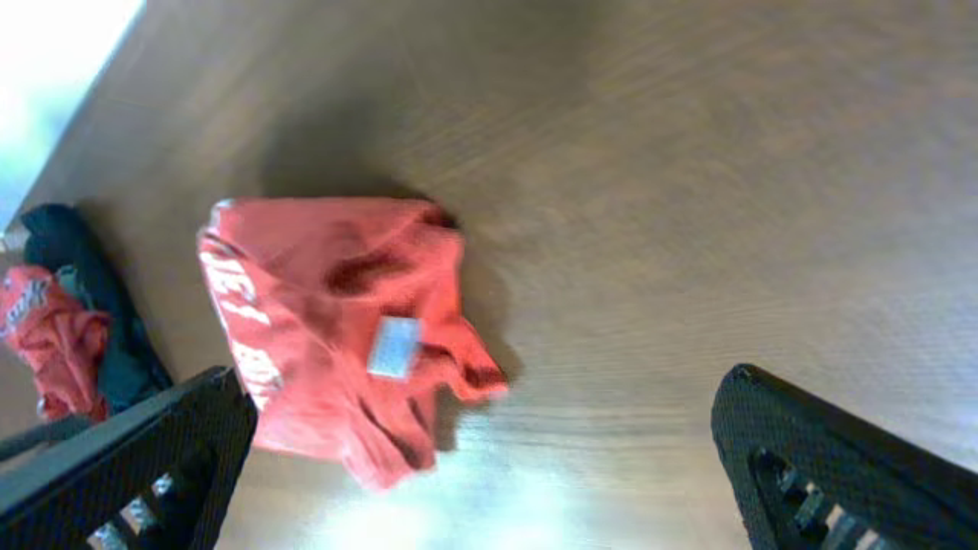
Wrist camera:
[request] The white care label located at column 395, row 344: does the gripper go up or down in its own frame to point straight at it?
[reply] down
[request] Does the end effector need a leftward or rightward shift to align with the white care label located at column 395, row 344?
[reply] left
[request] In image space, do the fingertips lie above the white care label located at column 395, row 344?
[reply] no
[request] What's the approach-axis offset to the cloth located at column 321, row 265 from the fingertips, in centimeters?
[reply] 19.9 cm
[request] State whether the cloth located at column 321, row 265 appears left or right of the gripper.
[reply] left
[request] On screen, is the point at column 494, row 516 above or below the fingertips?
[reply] below
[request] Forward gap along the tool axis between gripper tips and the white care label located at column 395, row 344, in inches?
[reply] 6.8 in
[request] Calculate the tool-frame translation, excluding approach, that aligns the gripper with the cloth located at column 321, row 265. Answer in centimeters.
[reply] 9.9 cm to the left / 4.7 cm down
